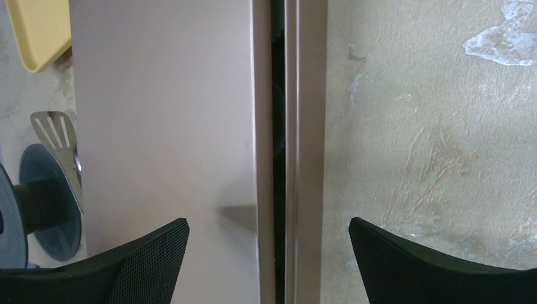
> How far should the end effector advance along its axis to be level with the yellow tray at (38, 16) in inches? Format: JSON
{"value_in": 11.6}
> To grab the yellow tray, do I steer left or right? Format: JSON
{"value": "left"}
